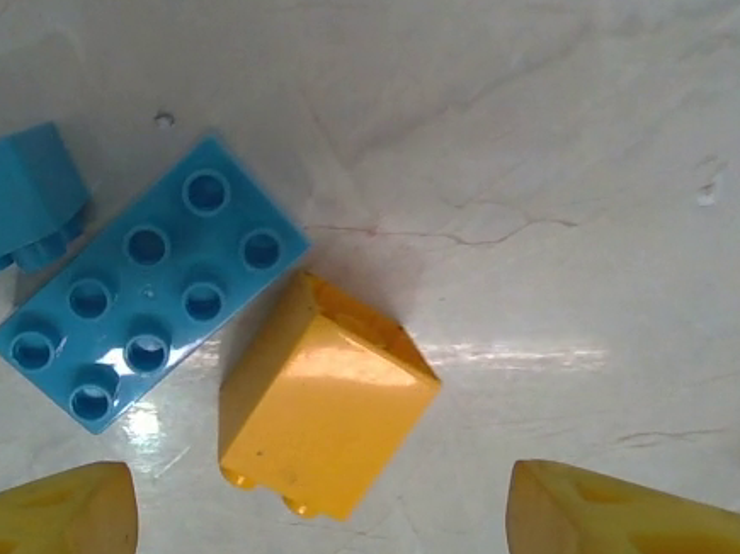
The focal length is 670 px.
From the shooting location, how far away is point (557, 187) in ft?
0.55

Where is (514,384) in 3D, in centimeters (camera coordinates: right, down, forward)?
(3.8, 2.8, 18.2)

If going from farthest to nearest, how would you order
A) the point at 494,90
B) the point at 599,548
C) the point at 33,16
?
the point at 494,90, the point at 33,16, the point at 599,548

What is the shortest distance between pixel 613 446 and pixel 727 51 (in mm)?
108

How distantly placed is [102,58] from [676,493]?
19.5 centimetres

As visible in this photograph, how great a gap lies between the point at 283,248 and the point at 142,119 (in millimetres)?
45

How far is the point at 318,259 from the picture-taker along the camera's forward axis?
16.0 cm

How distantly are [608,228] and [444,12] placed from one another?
69 mm

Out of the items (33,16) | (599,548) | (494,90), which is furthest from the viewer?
(494,90)

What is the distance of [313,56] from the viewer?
14.6 cm

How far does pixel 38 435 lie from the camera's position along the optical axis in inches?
6.27

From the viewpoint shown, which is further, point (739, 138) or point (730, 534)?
point (739, 138)

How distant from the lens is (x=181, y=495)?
0.17 m

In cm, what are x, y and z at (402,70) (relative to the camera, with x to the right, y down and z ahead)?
(0.7, -4.7, 15.1)

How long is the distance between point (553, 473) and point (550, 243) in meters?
0.09

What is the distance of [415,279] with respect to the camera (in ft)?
0.55

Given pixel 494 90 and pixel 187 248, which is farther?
pixel 494 90

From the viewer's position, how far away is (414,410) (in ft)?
0.47

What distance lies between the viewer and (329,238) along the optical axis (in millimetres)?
159

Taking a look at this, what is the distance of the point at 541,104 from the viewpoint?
0.16 meters

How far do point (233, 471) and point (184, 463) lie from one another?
0.04 metres

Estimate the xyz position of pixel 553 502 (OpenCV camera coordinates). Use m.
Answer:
(0.021, 0.026, 0.079)

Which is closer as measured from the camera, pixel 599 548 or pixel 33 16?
pixel 599 548
